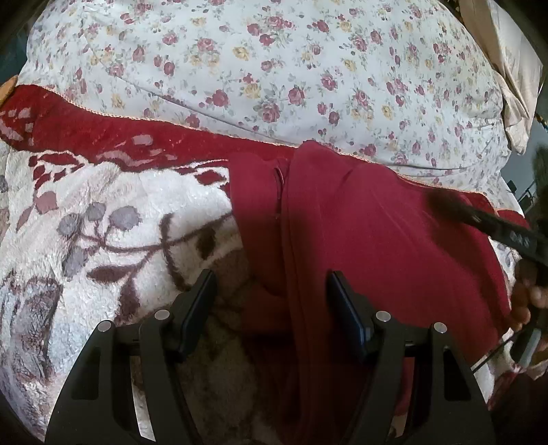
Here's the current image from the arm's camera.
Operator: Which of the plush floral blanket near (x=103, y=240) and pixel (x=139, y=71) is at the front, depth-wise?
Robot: The plush floral blanket near (x=103, y=240)
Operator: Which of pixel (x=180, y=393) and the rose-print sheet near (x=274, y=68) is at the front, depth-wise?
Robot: Pixel (x=180, y=393)
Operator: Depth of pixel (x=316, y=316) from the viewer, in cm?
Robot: Roughly 9.8 cm
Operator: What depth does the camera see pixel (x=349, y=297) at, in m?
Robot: Roughly 0.085 m
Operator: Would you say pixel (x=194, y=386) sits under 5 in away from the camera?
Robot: Yes
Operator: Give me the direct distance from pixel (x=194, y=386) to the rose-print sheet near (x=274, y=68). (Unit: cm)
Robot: Roughly 35.2 cm
